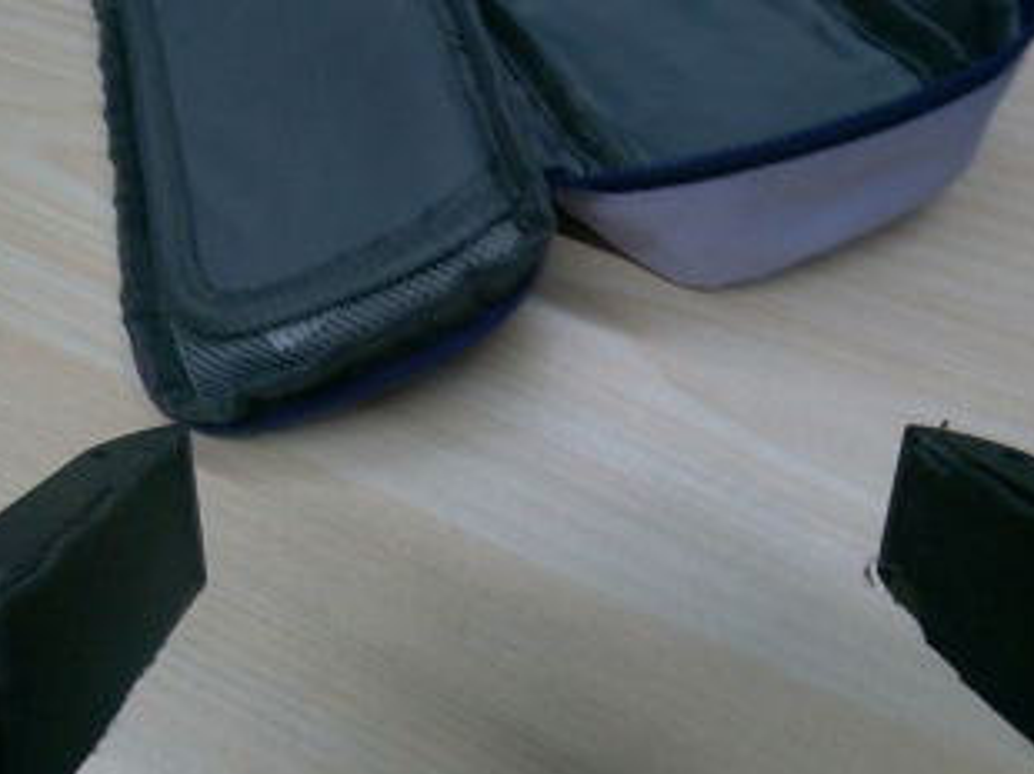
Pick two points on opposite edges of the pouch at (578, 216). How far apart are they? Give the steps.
Actual size: about 19.9 cm
Edge pixels: (118, 216), (902, 216)
Size in pixels = 902 - 118 = 784 px
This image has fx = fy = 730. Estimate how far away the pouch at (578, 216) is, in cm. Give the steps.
Distance from the camera = focal length * actual size / size in pixels = 730 * 19.9 / 784 = 18.5 cm
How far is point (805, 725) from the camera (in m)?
0.135
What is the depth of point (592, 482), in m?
0.159
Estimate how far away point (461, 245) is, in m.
0.150
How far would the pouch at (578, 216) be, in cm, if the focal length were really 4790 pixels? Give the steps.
Distance from the camera = focal length * actual size / size in pixels = 4790 * 19.9 / 784 = 121.6 cm
